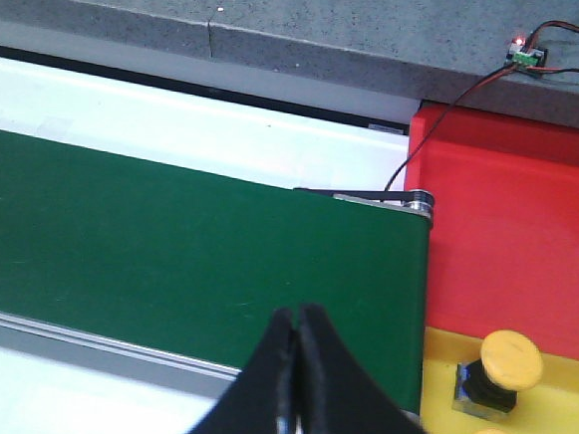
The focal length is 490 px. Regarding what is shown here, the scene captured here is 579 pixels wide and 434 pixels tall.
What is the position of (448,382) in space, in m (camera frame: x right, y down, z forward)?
(0.120, 0.125, 0.372)

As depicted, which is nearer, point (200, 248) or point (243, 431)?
point (243, 431)

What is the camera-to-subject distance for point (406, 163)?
46.5 cm

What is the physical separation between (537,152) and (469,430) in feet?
0.98

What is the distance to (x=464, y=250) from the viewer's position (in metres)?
0.44

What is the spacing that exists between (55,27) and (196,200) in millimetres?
292

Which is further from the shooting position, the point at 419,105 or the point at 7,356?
the point at 419,105

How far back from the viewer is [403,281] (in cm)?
34.4

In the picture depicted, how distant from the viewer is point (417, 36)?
48.3 centimetres

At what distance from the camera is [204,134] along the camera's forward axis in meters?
0.52

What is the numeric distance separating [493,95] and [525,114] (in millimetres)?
39

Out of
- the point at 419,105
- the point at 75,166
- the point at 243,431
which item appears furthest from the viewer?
the point at 419,105

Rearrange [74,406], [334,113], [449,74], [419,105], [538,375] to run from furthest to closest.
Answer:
[334,113] > [419,105] > [449,74] > [74,406] > [538,375]

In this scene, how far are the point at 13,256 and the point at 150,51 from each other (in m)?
0.28

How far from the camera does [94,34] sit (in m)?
0.51

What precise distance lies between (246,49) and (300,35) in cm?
5.5

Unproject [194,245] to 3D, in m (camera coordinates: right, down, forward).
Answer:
(-0.068, 0.020, 0.353)

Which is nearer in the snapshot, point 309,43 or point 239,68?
point 309,43

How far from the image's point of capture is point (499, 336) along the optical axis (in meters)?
0.32

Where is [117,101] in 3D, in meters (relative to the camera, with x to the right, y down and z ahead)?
(-0.189, -0.127, 0.542)

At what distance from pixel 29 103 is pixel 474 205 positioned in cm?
47.6

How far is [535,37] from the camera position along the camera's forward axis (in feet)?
1.51

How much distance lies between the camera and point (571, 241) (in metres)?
0.46
